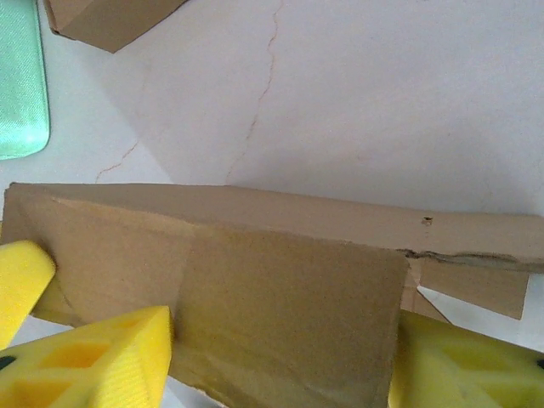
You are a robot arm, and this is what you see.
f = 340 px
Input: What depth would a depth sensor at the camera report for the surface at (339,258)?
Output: It's 7.3 centimetres away.
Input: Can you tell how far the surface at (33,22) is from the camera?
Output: 33.9 centimetres from the camera.
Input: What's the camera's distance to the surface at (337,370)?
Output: That's 7.2 centimetres.
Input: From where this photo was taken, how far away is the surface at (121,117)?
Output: Looks like 31.0 centimetres.
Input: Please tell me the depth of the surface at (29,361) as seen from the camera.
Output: It's about 6.3 centimetres away.
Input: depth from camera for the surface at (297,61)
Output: Approximately 22.6 centimetres.
